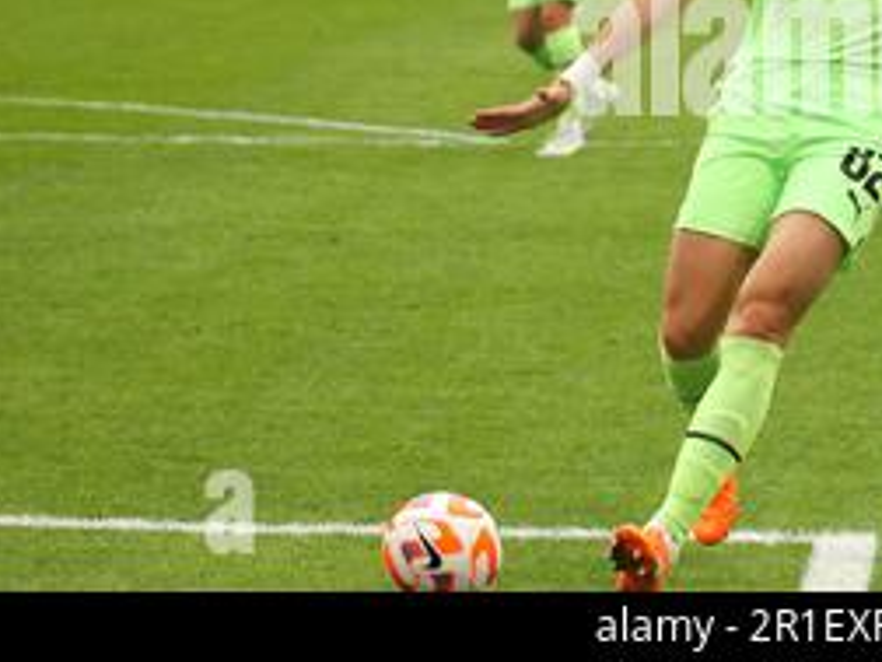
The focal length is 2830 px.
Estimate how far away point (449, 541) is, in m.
7.05
